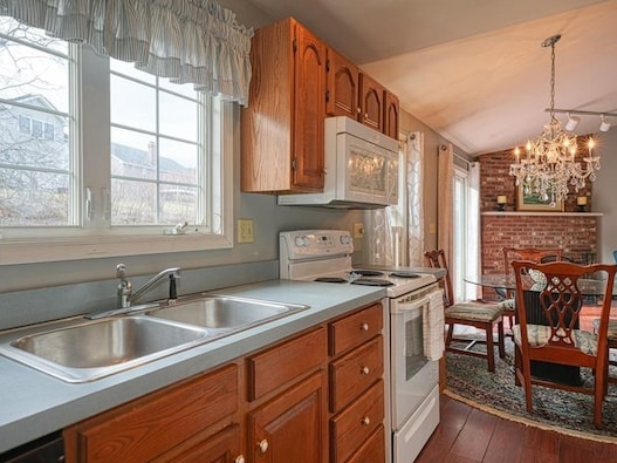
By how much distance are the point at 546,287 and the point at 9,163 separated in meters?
2.79

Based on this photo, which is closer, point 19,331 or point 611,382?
point 19,331

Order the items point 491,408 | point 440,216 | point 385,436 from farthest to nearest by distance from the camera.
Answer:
1. point 440,216
2. point 491,408
3. point 385,436

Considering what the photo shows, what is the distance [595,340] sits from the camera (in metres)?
2.56

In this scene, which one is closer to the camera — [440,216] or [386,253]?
[386,253]

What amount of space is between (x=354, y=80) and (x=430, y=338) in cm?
147

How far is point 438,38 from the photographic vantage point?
2.34m

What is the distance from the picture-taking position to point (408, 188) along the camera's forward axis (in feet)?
13.0

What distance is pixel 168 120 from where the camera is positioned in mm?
1689

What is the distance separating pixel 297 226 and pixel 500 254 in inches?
217

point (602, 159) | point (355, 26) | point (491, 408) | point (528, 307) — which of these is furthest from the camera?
point (602, 159)

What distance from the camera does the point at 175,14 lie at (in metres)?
1.48

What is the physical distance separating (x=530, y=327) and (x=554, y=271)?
0.55 metres

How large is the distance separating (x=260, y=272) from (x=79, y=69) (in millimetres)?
1151

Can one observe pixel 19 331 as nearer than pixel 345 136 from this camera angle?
Yes

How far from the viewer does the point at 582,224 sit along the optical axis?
266 inches

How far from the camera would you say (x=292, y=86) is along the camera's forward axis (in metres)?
1.81

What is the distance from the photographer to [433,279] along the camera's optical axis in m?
2.35

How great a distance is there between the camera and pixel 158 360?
84 cm

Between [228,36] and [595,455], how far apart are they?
2699 mm

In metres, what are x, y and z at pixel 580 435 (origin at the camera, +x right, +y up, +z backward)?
(1.50, -1.13, -2.30)

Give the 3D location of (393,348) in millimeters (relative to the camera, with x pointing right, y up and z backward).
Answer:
(390, -538, -1870)

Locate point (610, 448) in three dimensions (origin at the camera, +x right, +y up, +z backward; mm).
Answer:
(1577, -1134, -2188)
